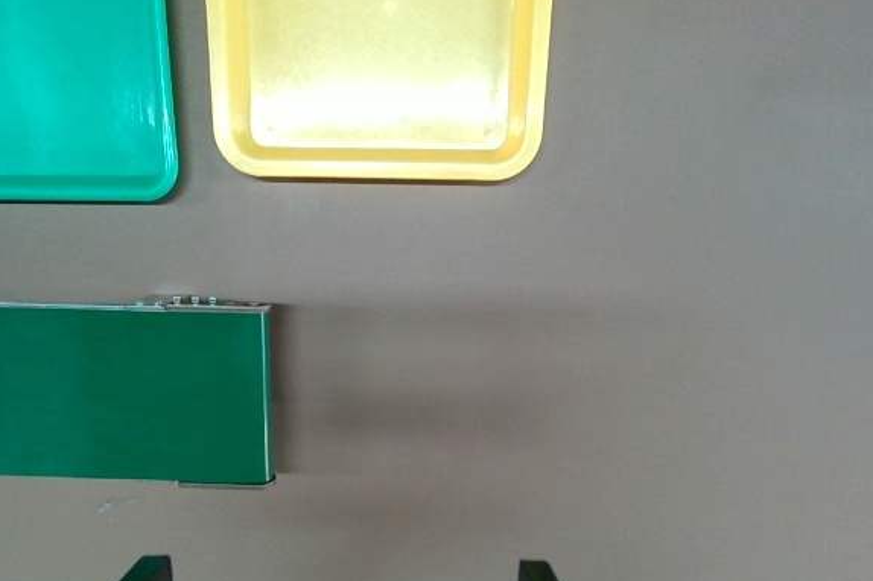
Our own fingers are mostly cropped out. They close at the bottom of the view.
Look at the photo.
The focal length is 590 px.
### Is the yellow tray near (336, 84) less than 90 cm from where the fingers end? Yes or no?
Yes.

